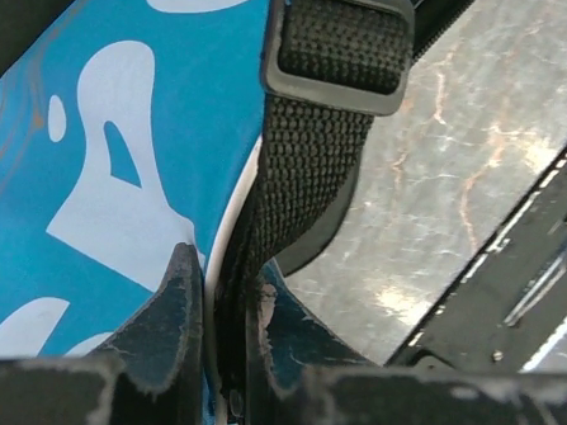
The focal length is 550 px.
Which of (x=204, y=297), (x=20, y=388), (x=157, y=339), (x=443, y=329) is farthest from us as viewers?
(x=443, y=329)

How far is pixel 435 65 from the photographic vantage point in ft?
1.30

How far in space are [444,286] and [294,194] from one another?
386 mm

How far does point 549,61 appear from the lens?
420 millimetres

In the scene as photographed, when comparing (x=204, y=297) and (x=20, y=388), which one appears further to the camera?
(x=204, y=297)

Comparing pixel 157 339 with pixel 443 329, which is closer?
pixel 157 339

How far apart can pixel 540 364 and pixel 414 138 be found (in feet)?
0.87

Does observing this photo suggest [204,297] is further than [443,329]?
No

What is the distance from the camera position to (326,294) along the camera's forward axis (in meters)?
0.44

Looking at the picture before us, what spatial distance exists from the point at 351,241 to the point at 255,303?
1.110 feet

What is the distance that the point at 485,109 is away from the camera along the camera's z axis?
42.0 centimetres

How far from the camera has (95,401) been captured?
0.03 meters

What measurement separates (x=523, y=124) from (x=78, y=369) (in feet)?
1.49

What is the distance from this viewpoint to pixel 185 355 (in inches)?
2.95

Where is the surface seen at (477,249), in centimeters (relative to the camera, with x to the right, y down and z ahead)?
(15.7, 3.0, 46.6)

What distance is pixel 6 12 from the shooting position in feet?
0.93

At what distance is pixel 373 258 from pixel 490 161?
0.384 ft

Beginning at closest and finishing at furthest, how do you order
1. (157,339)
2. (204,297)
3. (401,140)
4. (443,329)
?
(157,339)
(204,297)
(401,140)
(443,329)

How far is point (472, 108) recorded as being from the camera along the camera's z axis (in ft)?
1.37

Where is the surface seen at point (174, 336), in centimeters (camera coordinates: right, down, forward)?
(-1.7, 1.9, 8.3)

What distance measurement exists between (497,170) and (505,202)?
0.03 metres

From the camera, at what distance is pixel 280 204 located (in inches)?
4.47

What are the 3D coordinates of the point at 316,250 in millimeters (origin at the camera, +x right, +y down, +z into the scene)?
(22, 27, 400)
